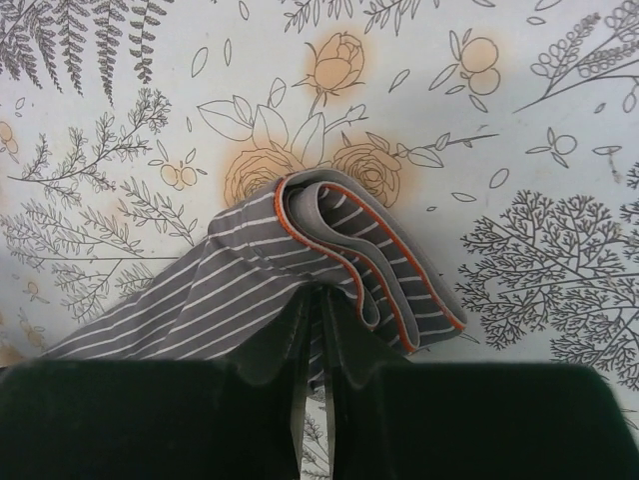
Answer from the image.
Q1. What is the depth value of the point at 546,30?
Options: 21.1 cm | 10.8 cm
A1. 10.8 cm

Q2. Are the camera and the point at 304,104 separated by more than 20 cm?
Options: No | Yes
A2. No

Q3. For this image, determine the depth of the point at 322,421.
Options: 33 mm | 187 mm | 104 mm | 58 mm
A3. 187 mm

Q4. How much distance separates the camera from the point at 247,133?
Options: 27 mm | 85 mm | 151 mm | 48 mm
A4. 151 mm

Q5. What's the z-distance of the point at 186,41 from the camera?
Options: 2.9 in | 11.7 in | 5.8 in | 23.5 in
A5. 5.8 in

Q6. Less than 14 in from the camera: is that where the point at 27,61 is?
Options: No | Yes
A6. Yes

